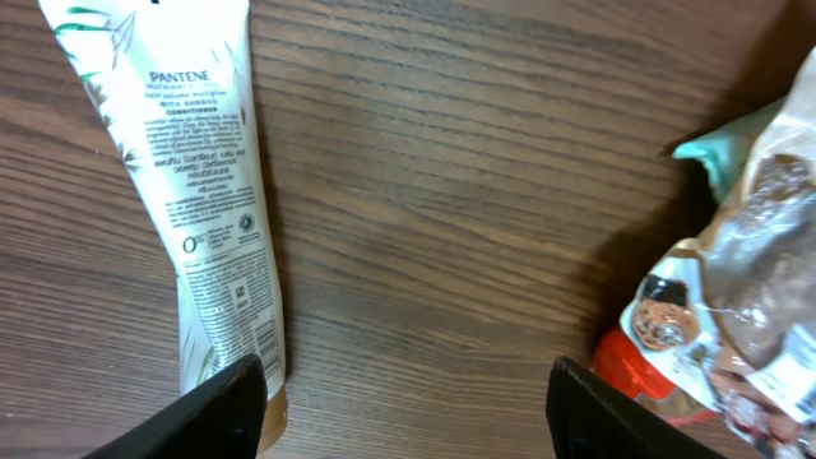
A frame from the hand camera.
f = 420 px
Input: Printed on a clear overhead transparency and flipped over, which side of the tube seen at (x=157, y=51) would the green packet seen at (x=721, y=148) show up on, left or right?
Output: Left
Input: Knock the green packet seen at (x=721, y=148) into the tube seen at (x=157, y=51): which way does the tube seen at (x=157, y=51) go on camera, left or right?
Output: Left
